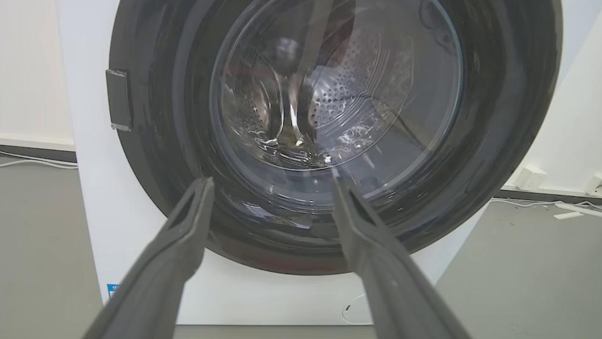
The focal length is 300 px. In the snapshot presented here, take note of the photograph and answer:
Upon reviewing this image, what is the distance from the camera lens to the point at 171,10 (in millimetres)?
241

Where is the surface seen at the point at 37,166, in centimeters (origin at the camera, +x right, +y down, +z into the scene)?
(-87.3, -0.5, 89.1)

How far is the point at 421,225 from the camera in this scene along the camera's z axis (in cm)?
42.3

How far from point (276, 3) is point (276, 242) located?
296 mm

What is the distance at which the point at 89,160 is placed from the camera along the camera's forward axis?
0.324m

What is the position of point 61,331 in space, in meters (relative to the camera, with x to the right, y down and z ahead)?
(-0.436, 0.298, 0.512)

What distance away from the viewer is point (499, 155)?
38.9 centimetres

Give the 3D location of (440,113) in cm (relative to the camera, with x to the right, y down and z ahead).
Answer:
(17.7, -7.3, 38.9)

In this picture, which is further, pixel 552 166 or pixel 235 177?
pixel 552 166

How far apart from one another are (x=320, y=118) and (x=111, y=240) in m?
0.336

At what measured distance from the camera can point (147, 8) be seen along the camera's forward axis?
23.3 cm

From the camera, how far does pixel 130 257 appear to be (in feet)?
1.371

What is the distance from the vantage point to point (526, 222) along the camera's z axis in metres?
1.057

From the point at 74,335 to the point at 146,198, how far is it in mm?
364

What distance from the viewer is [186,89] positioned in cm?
29.1

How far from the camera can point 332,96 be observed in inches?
15.11

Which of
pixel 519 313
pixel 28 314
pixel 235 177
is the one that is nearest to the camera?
pixel 235 177

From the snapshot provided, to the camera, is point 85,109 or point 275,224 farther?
point 275,224

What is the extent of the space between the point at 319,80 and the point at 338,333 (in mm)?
516

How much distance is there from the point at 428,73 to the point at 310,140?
16.8 cm

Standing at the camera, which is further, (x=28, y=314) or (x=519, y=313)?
(x=519, y=313)

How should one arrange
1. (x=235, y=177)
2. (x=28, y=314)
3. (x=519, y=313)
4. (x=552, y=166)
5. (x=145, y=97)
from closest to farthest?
(x=145, y=97) → (x=235, y=177) → (x=28, y=314) → (x=519, y=313) → (x=552, y=166)

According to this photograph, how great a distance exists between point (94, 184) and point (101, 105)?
0.362 ft
